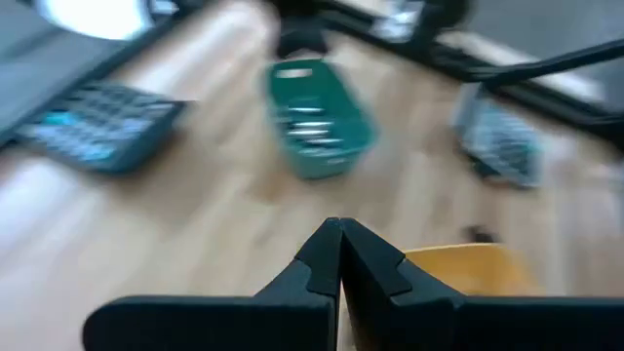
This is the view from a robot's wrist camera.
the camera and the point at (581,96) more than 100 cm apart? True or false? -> False.
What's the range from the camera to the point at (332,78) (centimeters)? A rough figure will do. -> Somewhere near 42 cm.
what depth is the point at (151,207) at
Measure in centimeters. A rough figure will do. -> About 33 cm from the camera.
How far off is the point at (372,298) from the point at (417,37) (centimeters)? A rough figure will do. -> I get 56 cm.
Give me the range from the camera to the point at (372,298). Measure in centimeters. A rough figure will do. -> I'd estimate 7 cm.
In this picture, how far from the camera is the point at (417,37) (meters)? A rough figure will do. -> Approximately 0.53 m.
